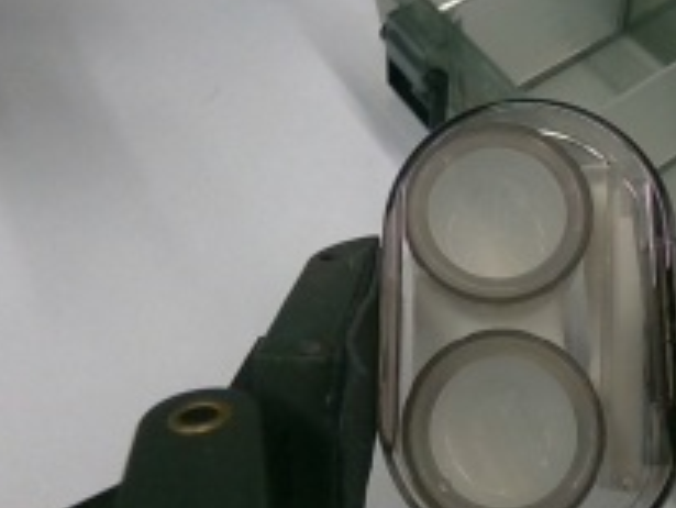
Depth estimate for the point at column 219, row 407, please. Roughly is fine.
=> The photo places the point at column 219, row 407 at a depth of 3 in.
Can you tell if the point at column 100, row 278 is more than 17 in away from the camera?
=> No.
is the point at column 440, row 153 nearer to camera compared to the point at column 28, row 130
=> Yes.
What is the Euclidean distance between the point at column 479, row 239 and the point at column 28, row 130? Roughly is fine.
=> The point at column 28, row 130 lies at a distance from the point at column 479, row 239 of about 8 in.
In terms of depth, which comes first from the camera: the point at column 562, row 120 or the point at column 258, row 146?
=> From the camera's viewpoint, the closer of the point at column 562, row 120 and the point at column 258, row 146 is the point at column 562, row 120.
Are the camera and the point at column 479, row 239 more than 2 in apart?
=> Yes.
I'm wondering how far the point at column 100, row 278 is from the point at column 440, row 153. Roughly is fine.
=> A string stretched from the point at column 440, row 153 to the point at column 100, row 278 would measure 6 in.
